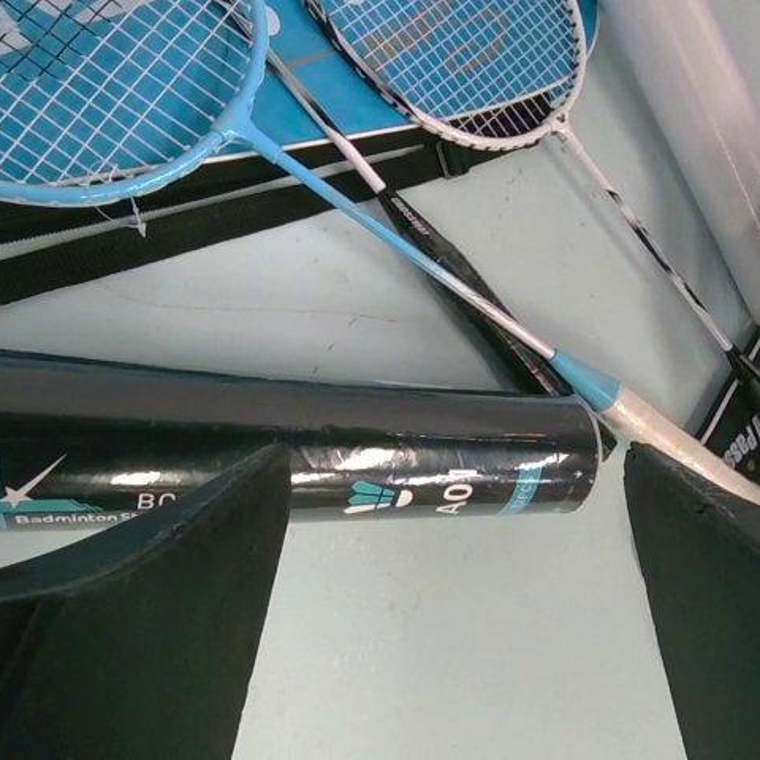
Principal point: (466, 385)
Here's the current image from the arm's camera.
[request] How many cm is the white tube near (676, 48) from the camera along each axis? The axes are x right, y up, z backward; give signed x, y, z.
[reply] (15.0, 23.9, -43.6)
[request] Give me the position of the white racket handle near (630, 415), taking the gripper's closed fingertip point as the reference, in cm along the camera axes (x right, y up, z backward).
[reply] (10.3, -0.1, -23.1)
